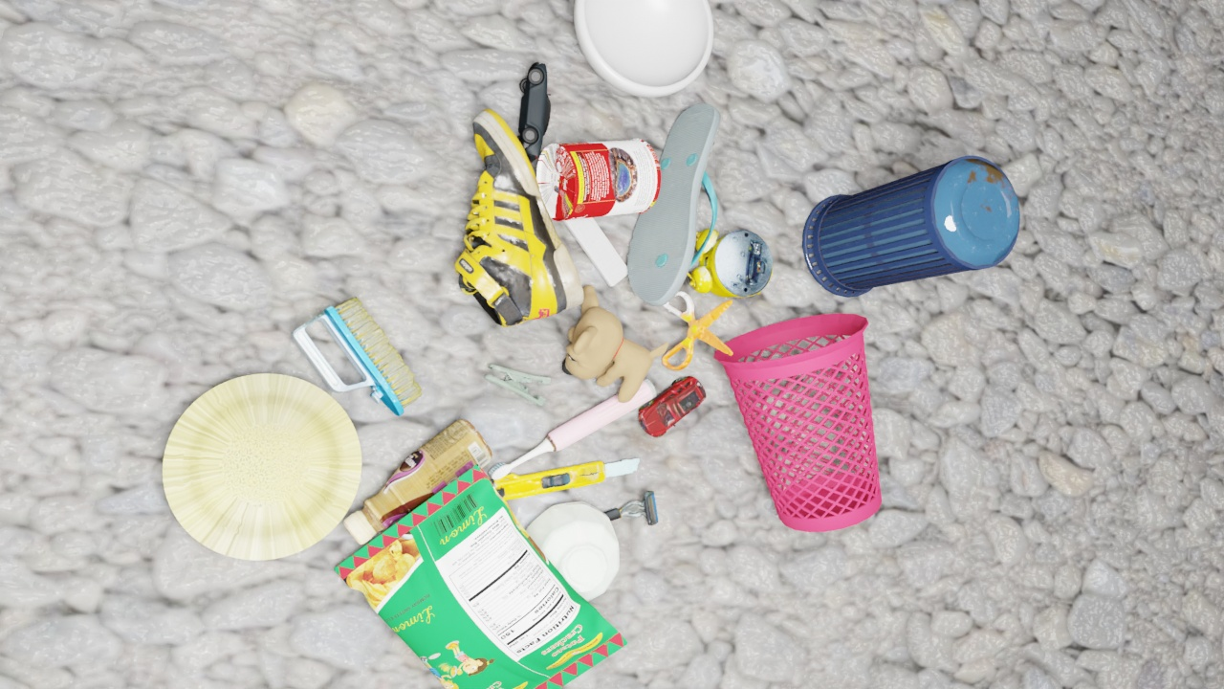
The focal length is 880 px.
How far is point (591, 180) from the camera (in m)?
0.963
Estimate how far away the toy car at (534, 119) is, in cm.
101.4
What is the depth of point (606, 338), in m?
0.958
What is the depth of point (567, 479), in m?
1.014
